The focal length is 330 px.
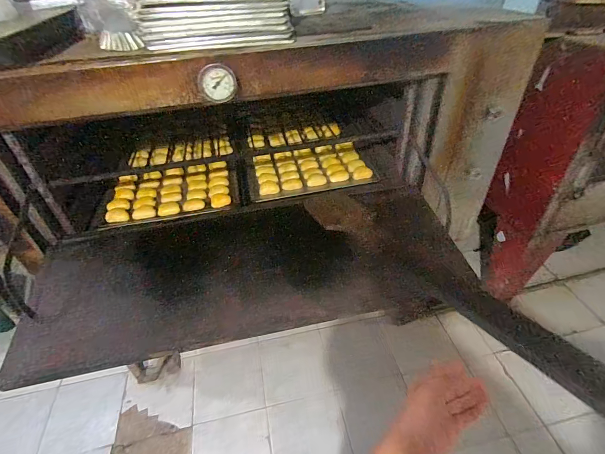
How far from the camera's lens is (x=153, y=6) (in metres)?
0.675

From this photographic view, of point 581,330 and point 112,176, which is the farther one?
point 581,330

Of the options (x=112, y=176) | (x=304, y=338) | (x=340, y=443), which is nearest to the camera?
(x=112, y=176)

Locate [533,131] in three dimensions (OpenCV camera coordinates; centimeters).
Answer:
(88.5, -37.0, 126.7)

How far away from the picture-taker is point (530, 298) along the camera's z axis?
1.748 meters

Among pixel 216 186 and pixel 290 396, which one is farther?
pixel 290 396

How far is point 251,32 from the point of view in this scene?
737 mm

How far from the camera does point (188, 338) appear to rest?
1.025 meters

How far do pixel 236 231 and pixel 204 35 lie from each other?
58.8 cm

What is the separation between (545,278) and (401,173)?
4.600 ft

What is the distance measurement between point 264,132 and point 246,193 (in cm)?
40.1

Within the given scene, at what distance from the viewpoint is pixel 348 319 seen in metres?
1.592

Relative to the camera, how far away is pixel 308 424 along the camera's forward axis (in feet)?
4.643

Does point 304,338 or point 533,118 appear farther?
point 304,338

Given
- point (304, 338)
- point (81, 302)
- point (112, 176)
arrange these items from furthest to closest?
point (304, 338) > point (112, 176) > point (81, 302)

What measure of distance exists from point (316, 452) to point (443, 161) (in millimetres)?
1206

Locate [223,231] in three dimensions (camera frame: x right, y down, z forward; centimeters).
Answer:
(-26.0, 1.0, 109.2)

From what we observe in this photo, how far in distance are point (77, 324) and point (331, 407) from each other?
1.040 metres

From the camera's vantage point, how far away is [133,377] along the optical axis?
1560mm

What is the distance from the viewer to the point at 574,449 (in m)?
1.368

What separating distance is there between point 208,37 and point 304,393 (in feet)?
4.524

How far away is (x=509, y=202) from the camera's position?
1485 millimetres

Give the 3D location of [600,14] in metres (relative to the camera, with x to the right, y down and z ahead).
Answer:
(1.042, -0.748, 1.139)
